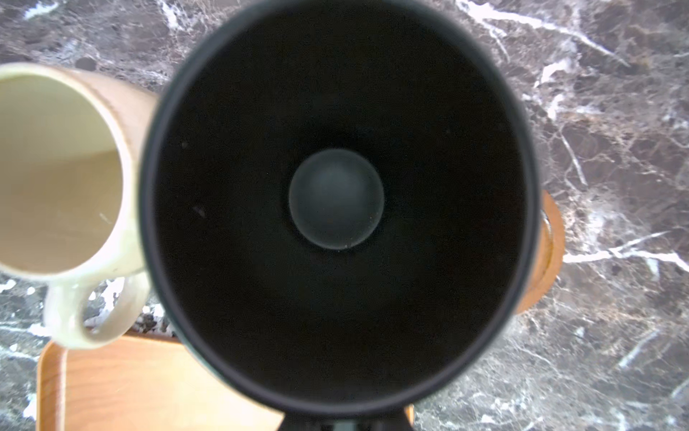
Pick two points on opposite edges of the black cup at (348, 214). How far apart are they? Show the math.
Actual size ≈ 8.7 cm
Opposite edges: (140, 214), (538, 214)
Size in pixels = 538 − 140 = 398 px
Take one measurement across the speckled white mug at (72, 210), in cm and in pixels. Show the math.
Actual size ≈ 12.6 cm
Opposite edges: (68, 347), (78, 70)
Size in pixels = √((78 − 68)² + (347 − 70)²) = 277 px
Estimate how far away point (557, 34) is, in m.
0.19
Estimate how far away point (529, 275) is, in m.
0.06
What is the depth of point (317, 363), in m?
0.07
